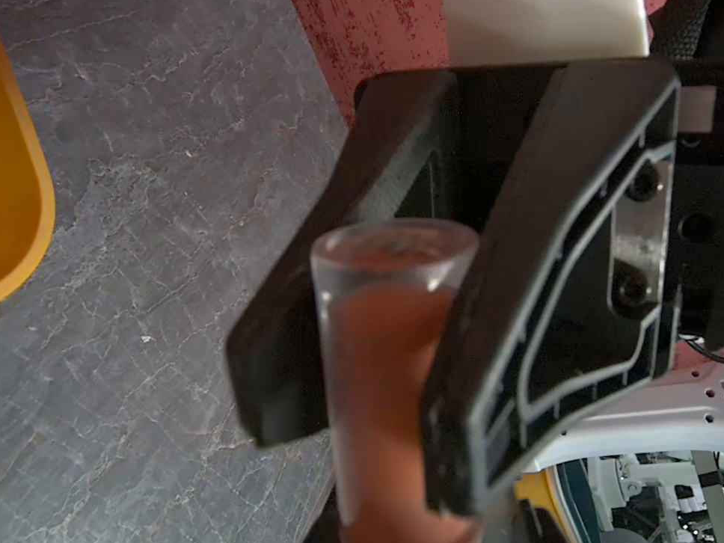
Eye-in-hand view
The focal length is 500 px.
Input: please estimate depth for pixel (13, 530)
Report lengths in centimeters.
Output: around 26.0 centimeters
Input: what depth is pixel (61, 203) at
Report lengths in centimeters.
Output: around 31.5 centimeters
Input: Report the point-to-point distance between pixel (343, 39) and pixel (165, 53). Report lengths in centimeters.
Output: around 31.3 centimeters
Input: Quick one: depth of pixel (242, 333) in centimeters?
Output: around 7.2 centimeters
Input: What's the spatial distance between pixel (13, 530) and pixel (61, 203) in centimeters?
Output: around 15.8 centimeters
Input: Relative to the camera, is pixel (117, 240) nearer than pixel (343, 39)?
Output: yes
